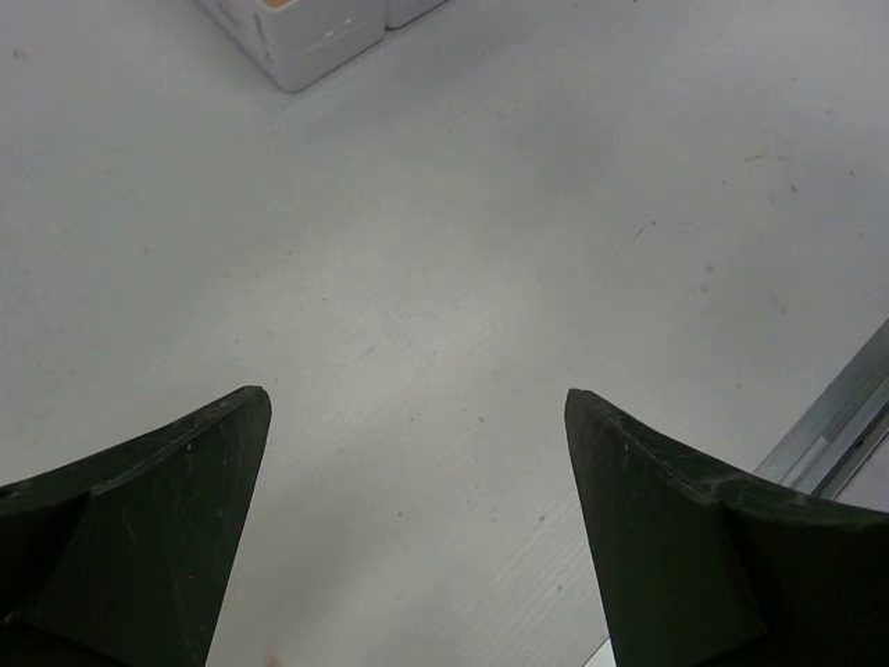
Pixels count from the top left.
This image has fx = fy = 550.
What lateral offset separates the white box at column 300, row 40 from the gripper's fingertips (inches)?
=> Left: 3 in
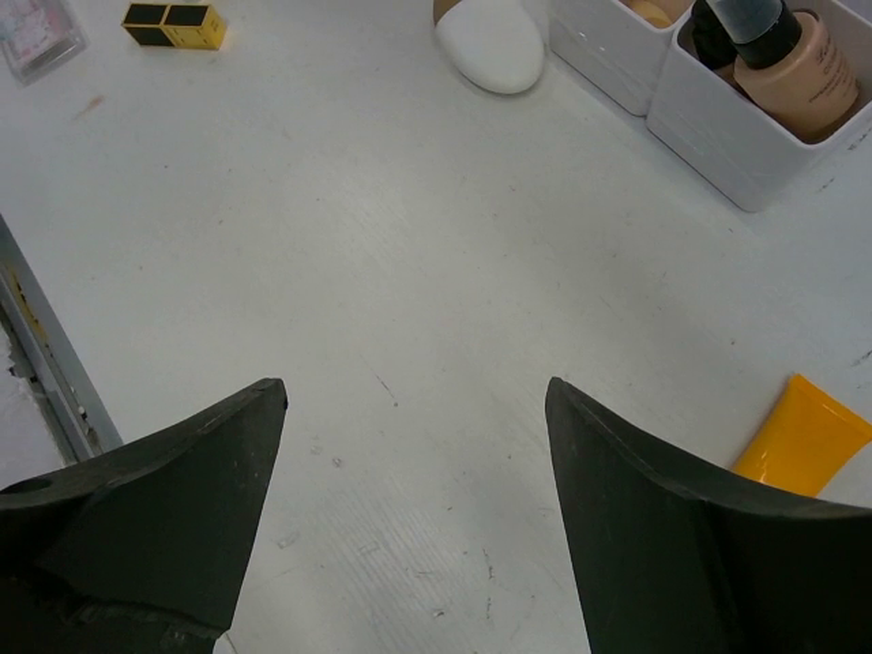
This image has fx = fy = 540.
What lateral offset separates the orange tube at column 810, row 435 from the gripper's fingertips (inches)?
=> Right: 8 in
